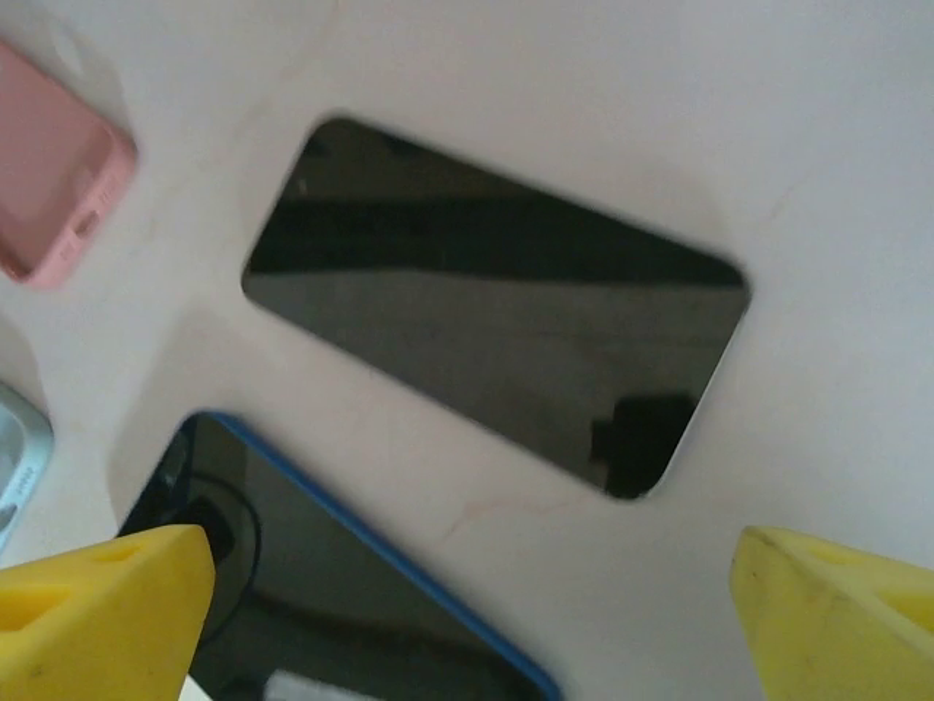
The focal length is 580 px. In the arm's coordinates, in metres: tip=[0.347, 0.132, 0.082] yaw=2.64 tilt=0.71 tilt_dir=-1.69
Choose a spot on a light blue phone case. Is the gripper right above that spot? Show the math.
Light blue phone case: at (24, 427)
Where the gripper would land: (544, 516)
Offset right in the image ≈ -0.195 m
Offset up in the image ≈ 0.024 m
Image right, in the arm's axes = (cos(yaw), sin(yaw)) = (cos(2.64), sin(2.64)) = (-0.877, 0.481)
Image up, in the arm's axes = (-sin(yaw), cos(yaw)) = (-0.481, -0.877)
Move = offset right · image right + offset up · image up = -0.195 · (-0.877, 0.481) + 0.024 · (-0.481, -0.877) = (0.159, -0.115) m
Goal = tip + move = (0.347, 0.132) + (0.159, -0.115) = (0.506, 0.017) m
Distance to move = √(0.159² + (-0.115)²) = 0.196 m
Lined up (within 0.02 m)? 0.196 ≥ 0.02, so no
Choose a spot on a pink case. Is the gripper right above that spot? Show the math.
Pink case: at (66, 161)
Where the gripper would land: (544, 516)
Offset right in the image ≈ -0.200 m
Offset up in the image ≈ 0.137 m
Image right, in the arm's axes = (cos(yaw), sin(yaw)) = (cos(2.64), sin(2.64)) = (-0.877, 0.481)
Image up, in the arm's axes = (-sin(yaw), cos(yaw)) = (-0.481, -0.877)
Move = offset right · image right + offset up · image up = -0.200 · (-0.877, 0.481) + 0.137 · (-0.481, -0.877) = (0.110, -0.216) m
Goal = tip + move = (0.347, 0.132) + (0.110, -0.216) = (0.457, -0.084) m
Distance to move = √(0.110² + (-0.216)²) = 0.242 m
Lined up (within 0.02 m)? 0.242 ≥ 0.02, so no
